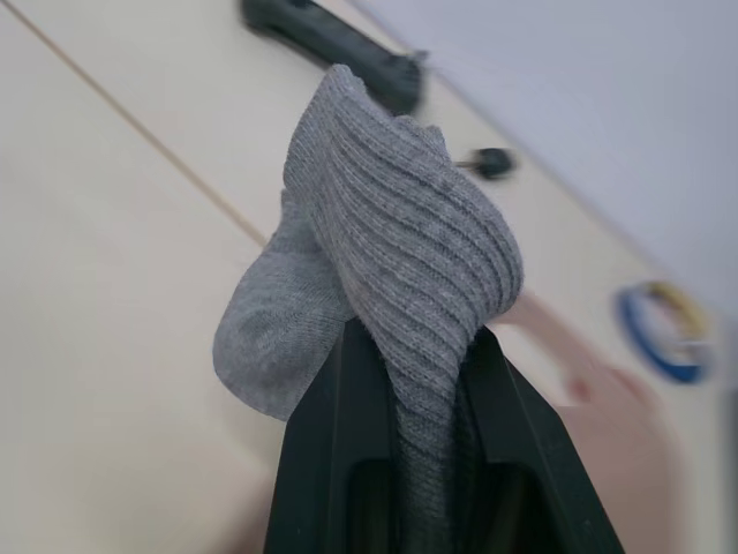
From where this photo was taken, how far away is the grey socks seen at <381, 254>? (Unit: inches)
Roughly 2.9 inches from the viewpoint.
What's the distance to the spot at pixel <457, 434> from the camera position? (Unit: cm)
It's 6.4 centimeters away.
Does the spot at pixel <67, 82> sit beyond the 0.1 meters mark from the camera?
Yes.
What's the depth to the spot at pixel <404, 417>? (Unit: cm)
It's roughly 6.5 centimeters from the lens.
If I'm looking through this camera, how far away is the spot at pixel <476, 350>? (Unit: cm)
I'd say 7.2 centimeters.
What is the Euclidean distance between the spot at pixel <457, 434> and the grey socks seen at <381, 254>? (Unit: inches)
I get 1.2 inches.
